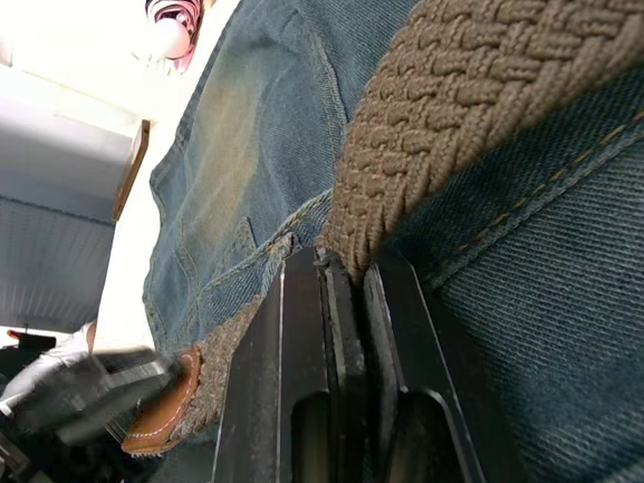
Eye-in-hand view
The spot at <232, 124> — depth?
[a] 203 mm
[b] 133 mm
[c] 309 mm
[d] 88 mm
c
depth of the braided strap at pixel <431, 128>
[a] 296 mm
[b] 72 mm
[c] 116 mm
[d] 185 mm
b
Figure out whether the spot at <299, 176> or the spot at <394, 289> is nearer the camera.
[a] the spot at <394, 289>
[b] the spot at <299, 176>
a
